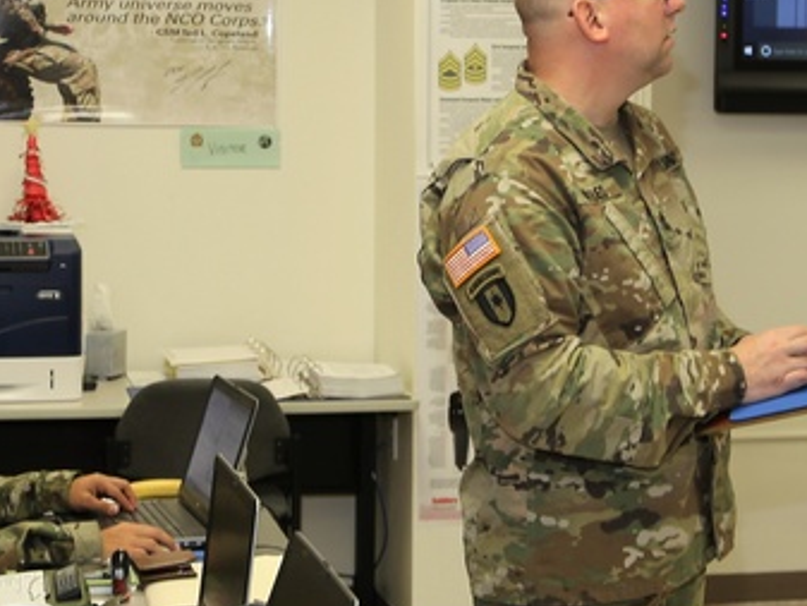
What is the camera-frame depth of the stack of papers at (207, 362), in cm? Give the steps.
Edges: (164, 359), (260, 362)
Physical size across the view ~ 26.9 cm
Apparent size = sqrt((260 - 164)**2 + (362 - 359)**2) = 96 px
Focal length ~ 1900 px
Depth = focal length * physical size / apparent size = 1900 * 26.9 / 96 = 532.4 cm
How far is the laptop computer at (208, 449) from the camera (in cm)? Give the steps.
Edges: (240, 385), (162, 528)
Physical size across the view ~ 30.9 cm
Apparent size = sqrt((240 - 162)**2 + (528 - 385)**2) = 163 px
Depth = focal length * physical size / apparent size = 1900 * 30.9 / 163 = 360.2 cm
